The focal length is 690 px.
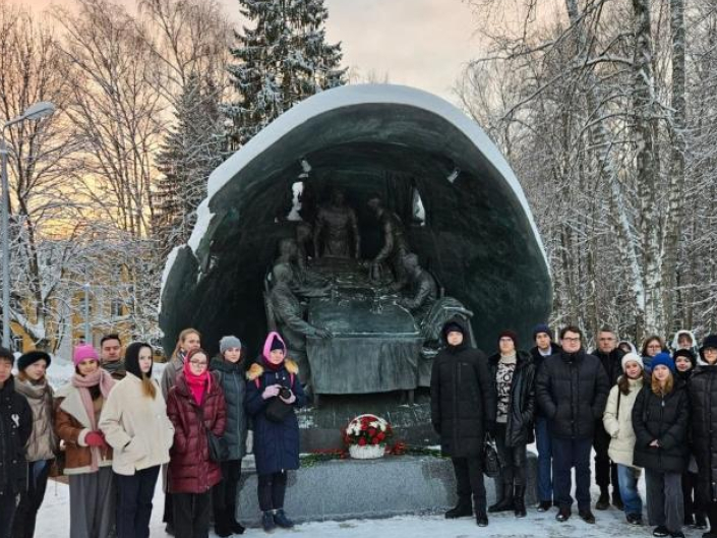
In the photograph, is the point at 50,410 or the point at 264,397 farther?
the point at 264,397

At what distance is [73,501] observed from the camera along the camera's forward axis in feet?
14.7

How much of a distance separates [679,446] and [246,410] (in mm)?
3191

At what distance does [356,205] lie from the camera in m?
8.16

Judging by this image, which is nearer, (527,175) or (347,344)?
(347,344)

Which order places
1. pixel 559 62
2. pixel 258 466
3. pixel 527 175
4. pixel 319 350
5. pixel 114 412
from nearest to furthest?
pixel 114 412
pixel 258 466
pixel 319 350
pixel 559 62
pixel 527 175

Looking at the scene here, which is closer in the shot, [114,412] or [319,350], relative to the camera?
[114,412]

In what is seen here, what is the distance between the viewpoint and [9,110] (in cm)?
1932

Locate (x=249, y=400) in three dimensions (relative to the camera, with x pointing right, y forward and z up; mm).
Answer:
(-831, 5262, -1003)

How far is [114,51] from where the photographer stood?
20.5 metres

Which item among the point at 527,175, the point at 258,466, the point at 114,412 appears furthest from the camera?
the point at 527,175

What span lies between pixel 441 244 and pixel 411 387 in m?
1.82

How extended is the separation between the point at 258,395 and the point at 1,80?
57.5 ft

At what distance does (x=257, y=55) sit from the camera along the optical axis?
22.6 metres

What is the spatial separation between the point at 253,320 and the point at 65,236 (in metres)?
13.4

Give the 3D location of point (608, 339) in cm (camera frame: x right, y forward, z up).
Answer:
(220, 597, -62)

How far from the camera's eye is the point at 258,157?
5.91 m

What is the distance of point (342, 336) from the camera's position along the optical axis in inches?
271

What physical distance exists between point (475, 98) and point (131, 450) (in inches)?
836

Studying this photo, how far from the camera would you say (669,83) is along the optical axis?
1625 centimetres

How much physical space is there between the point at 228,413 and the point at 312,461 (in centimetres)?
118

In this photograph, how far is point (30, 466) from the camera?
437 centimetres

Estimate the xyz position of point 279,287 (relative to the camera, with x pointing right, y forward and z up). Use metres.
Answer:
(-0.81, 7.07, -0.19)
